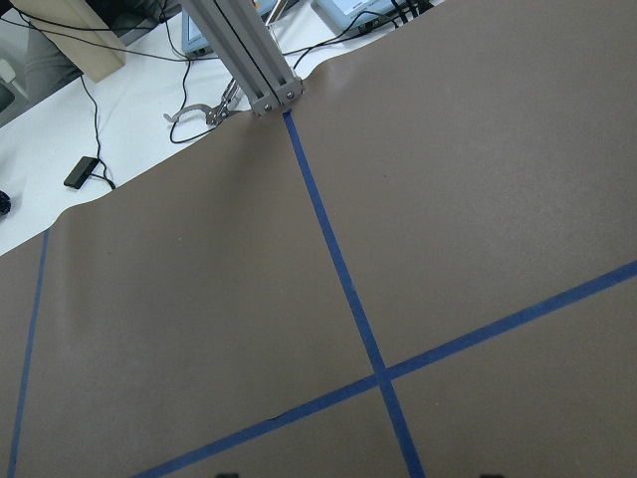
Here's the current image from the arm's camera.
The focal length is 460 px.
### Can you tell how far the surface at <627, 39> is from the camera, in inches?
16.6in

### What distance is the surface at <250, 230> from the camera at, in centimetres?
50.4cm

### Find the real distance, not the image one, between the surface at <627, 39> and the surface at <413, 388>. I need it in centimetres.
37.5cm

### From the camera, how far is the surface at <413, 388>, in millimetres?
348mm

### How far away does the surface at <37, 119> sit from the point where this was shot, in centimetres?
115.0cm

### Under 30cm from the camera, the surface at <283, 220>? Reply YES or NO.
NO

